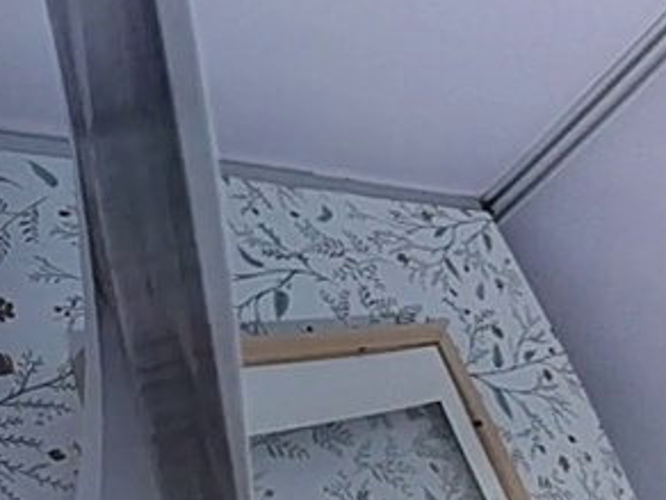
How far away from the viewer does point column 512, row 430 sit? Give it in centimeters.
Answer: ~69.4 cm
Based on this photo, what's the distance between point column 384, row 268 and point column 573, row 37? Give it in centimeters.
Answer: ~30.7 cm
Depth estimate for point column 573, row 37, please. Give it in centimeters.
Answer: ~75.2 cm
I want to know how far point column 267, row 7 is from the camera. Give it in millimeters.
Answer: ~566 mm
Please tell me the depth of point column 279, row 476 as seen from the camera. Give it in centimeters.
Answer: ~51.4 cm
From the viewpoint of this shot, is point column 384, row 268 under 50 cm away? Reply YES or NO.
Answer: NO
